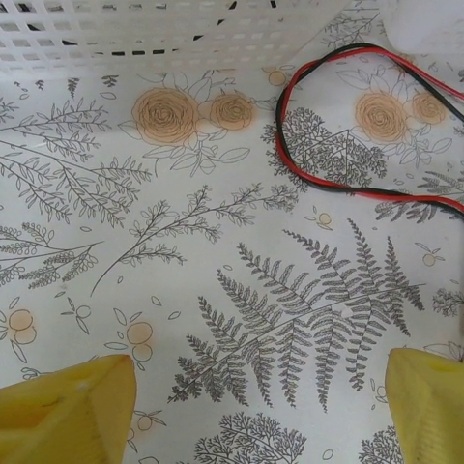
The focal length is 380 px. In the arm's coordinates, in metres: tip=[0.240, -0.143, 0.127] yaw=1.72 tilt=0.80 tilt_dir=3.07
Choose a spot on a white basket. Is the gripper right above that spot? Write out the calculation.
White basket: pixel (32, 39)
Where the gripper would land: (212, 363)
Error right in the picture ≈ -0.093 m
Error up in the picture ≈ 0.141 m
Picture right, in the arm's axes = (cos(yaw), sin(yaw)) = (cos(1.72), sin(1.72)) = (-0.149, 0.989)
Picture up, in the arm's axes = (-sin(yaw), cos(yaw)) = (-0.989, -0.149)
Move = error right * picture right + error up * picture up = -0.093 * (-0.149, 0.989) + 0.141 * (-0.989, -0.149) = (-0.126, -0.113) m
New position = tip + move = (0.240, -0.143) + (-0.126, -0.113) = (0.114, -0.256) m
Length of the move = sqrt((-0.126)^2 + (-0.113)^2) = 0.169 m
Lined up (within 0.02 m)? 0.169 >= 0.02, so no
